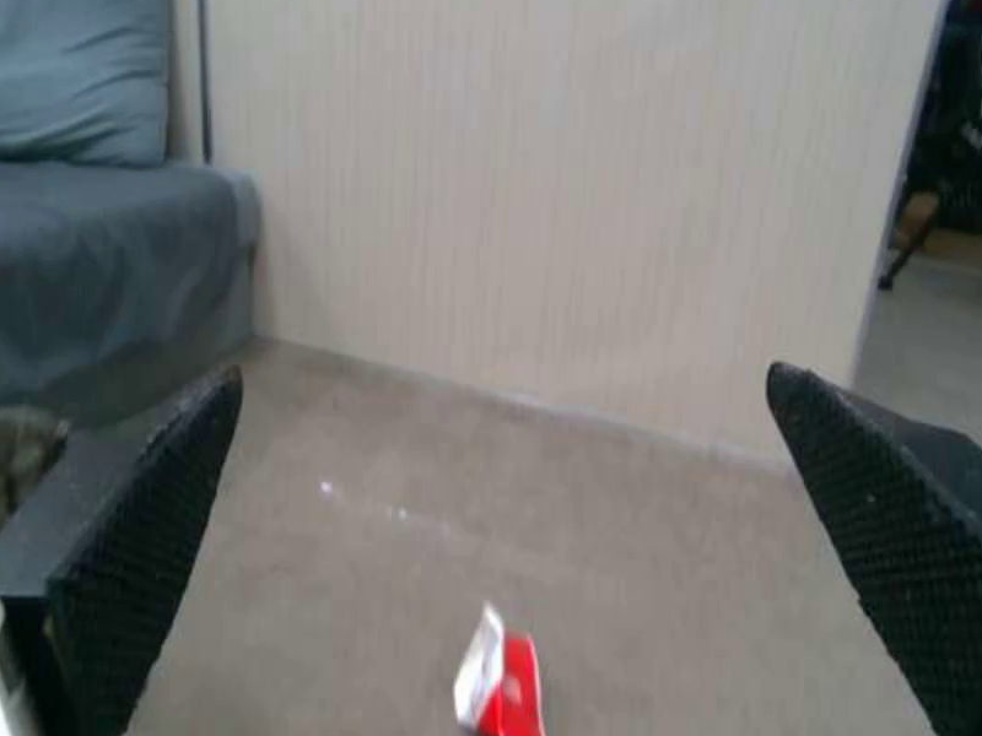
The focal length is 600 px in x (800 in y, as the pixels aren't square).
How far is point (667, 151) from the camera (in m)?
1.12
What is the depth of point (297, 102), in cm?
126.8
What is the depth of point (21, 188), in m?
0.94
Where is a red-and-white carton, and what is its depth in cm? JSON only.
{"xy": [502, 692], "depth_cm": 63.2}
